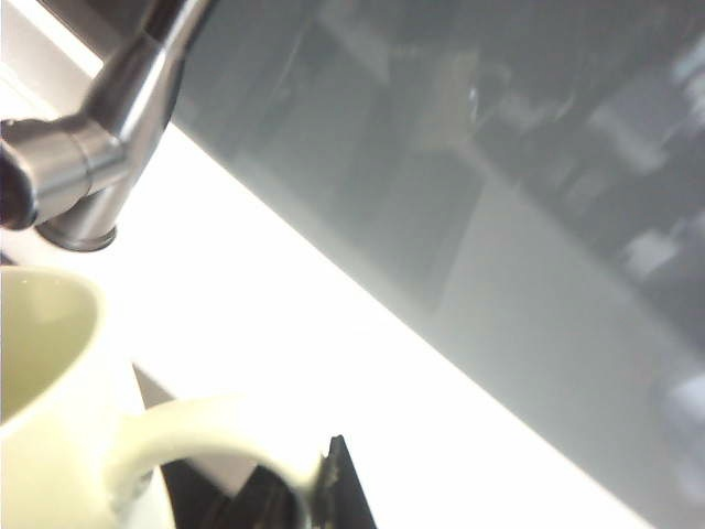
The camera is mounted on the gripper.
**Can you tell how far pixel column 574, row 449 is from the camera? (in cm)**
37.0 cm

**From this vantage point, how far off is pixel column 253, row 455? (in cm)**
8.4 cm

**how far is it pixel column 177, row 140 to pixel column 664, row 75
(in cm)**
28.7 cm

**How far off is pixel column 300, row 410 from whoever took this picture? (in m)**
0.330 m

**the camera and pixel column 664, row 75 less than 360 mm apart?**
yes

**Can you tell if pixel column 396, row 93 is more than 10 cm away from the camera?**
yes

